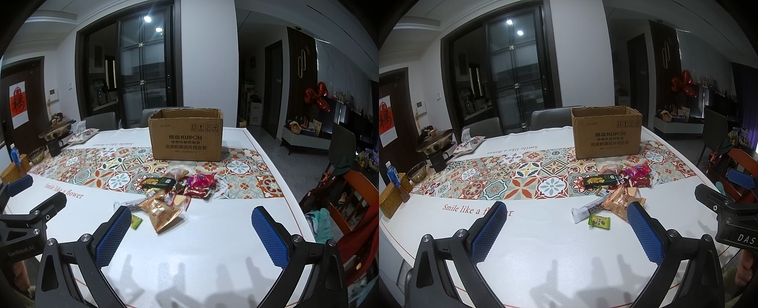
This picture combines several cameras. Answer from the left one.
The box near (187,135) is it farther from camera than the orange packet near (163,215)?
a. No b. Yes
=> b. Yes
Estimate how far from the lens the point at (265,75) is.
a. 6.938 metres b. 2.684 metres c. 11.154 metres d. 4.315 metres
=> b. 2.684 metres
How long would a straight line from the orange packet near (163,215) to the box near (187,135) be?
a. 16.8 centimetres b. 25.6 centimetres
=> b. 25.6 centimetres
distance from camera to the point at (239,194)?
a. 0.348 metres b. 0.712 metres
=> a. 0.348 metres
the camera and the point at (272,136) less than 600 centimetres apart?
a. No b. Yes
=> b. Yes
